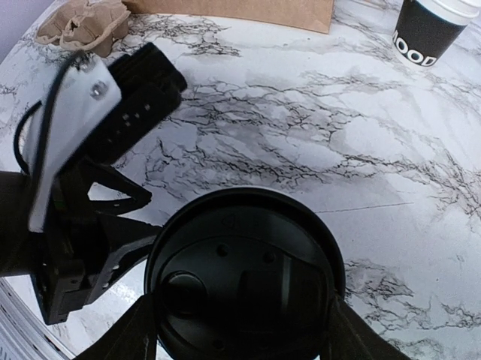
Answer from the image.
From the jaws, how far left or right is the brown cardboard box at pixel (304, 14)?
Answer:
Right by 8.5 cm
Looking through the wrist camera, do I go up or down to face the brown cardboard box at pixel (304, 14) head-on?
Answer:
Up
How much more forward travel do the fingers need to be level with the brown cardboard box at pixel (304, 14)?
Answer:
26.0 cm
